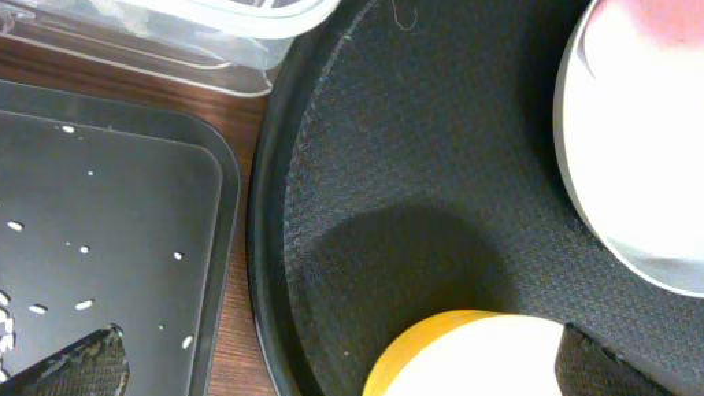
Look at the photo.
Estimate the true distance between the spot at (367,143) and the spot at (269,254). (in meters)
about 0.07 meters
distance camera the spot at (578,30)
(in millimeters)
about 206 millimeters
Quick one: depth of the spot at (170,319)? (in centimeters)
about 20 centimeters
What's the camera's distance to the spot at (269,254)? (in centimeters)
about 20 centimeters
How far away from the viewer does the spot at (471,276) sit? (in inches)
about 9 inches
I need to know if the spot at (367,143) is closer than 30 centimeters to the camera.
yes
